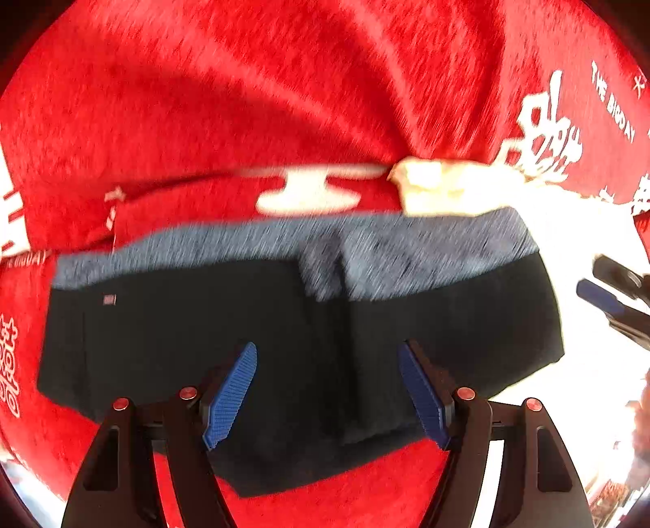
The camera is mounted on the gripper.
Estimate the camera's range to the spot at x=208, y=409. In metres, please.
0.062 m or so.
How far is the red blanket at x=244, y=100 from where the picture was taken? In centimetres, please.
Roughly 14.0 cm.
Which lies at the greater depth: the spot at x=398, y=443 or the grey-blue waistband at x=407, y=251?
The grey-blue waistband at x=407, y=251, I'd say.
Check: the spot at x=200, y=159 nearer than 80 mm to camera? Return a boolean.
False
